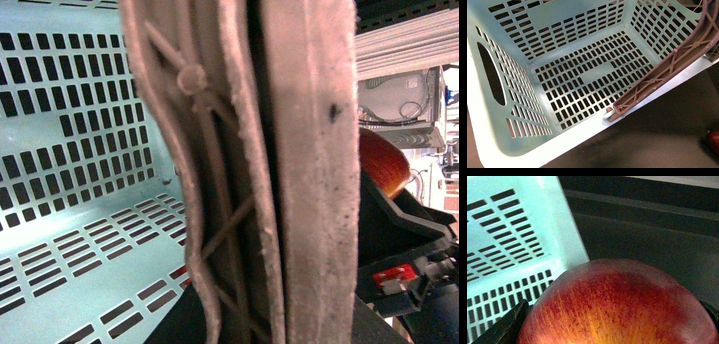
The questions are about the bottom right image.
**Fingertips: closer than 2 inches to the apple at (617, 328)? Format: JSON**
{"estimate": true}

